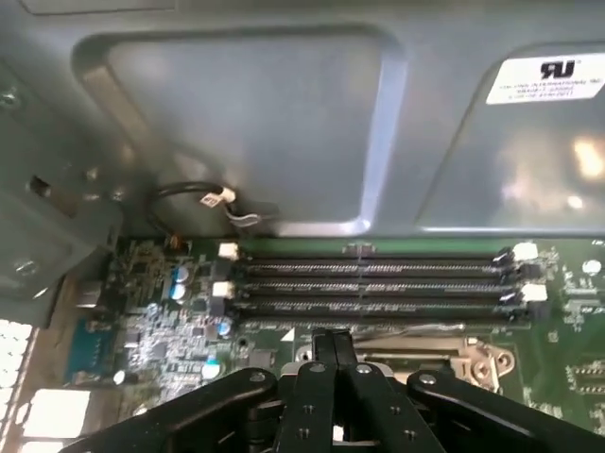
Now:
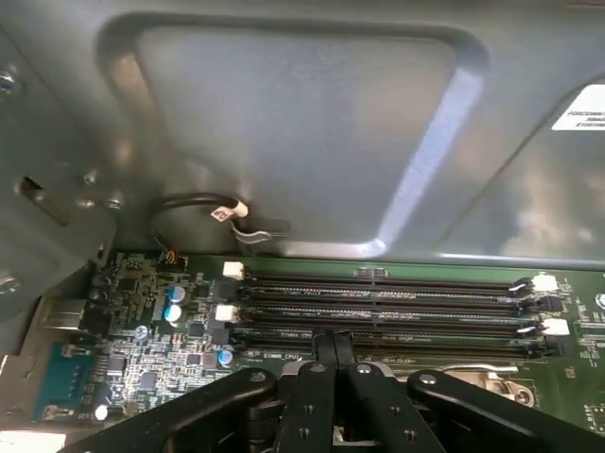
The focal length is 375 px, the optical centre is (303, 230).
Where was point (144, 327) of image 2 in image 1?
[154, 305]
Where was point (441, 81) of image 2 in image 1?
[371, 68]
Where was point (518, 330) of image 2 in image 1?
[501, 298]
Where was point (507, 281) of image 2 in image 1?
[491, 252]
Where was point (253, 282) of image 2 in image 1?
[249, 261]
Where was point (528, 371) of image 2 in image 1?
[511, 336]
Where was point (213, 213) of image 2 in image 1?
[203, 200]
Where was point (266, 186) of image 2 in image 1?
[245, 172]
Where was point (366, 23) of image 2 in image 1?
[287, 25]
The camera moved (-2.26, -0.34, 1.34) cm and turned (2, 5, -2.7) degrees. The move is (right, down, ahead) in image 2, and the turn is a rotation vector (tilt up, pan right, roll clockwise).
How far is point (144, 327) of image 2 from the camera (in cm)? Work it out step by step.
In image 1: (154, 305)
Lens distortion: small
Corrected for the turn = (154, 305) rotated by (-2, -5, 2.7) degrees = (109, 314)
Shift in x = 109 - 144 = -35 px
Pixels from centre = 109 - 303 = -194 px
Depth = (focal length × move right - pixels from centre × move ahead) / shift = (375 × (-2.26) - (-194) × 1.34) / (-35) = (-847.5 - (-259.96)) / (-35) = -587.54 / (-35) = 16.8 cm
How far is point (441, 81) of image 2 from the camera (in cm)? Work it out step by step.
In image 1: (371, 68)
Lens distortion: small
Corrected for the turn = (371, 68) rotated by (-2, -5, 2.7) degrees = (344, 88)
Shift in x = 344 - 441 = -97 px
Pixels from centre = 344 - 303 = 41 px
Depth = (focal length × move right - pixels from centre × move ahead) / shift = (375 × (-2.26) - 41 × 1.34) / (-97) = (-847.5 - 54.94) / (-97) = -902.44 / (-97) = 9.3 cm
